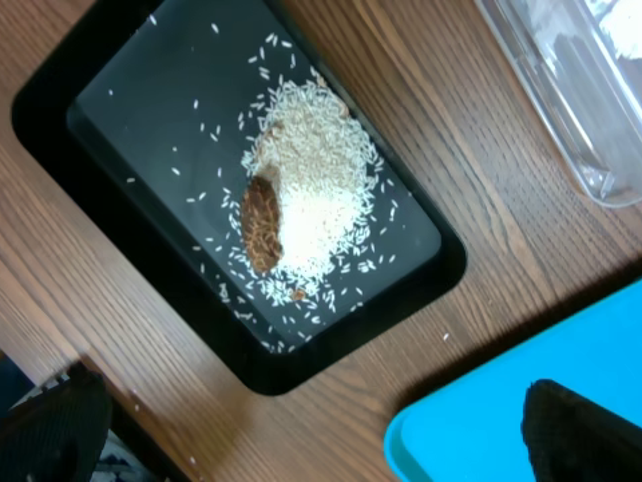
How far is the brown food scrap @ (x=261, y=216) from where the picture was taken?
Approximately 29.2 centimetres

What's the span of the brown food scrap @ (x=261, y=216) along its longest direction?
Approximately 6.7 centimetres

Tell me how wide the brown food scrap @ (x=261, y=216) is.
Approximately 2.5 centimetres

